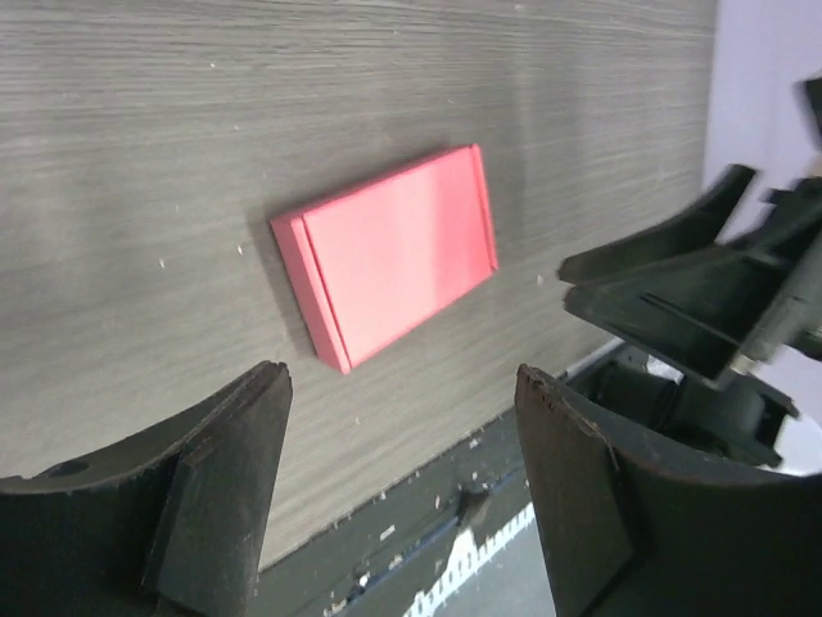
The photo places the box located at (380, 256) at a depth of 10.0 inches.
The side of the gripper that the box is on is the left.
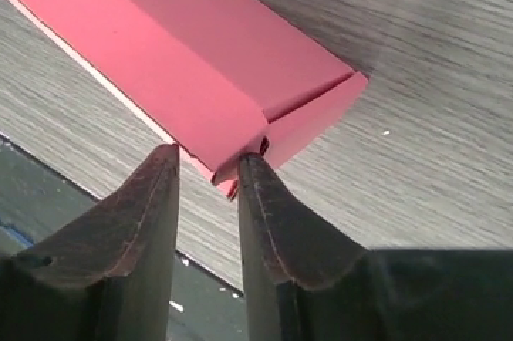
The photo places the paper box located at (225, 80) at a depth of 6.1 inches.
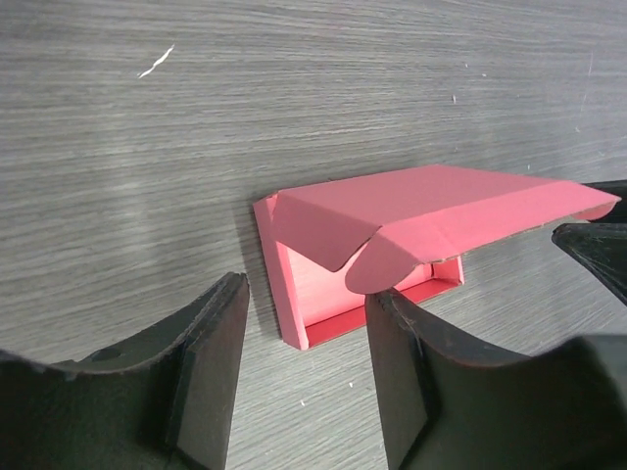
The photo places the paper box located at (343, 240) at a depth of 5.8 inches.
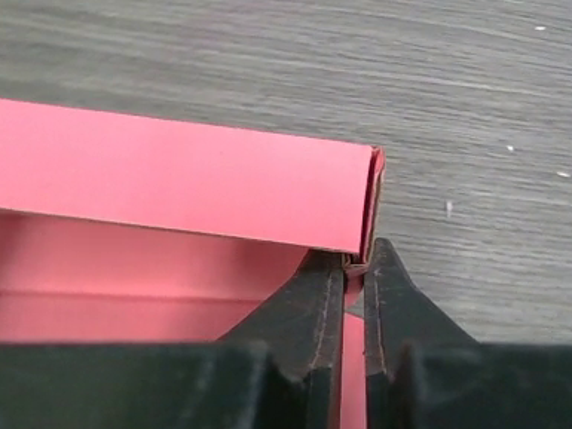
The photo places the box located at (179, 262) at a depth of 7.0 inches.
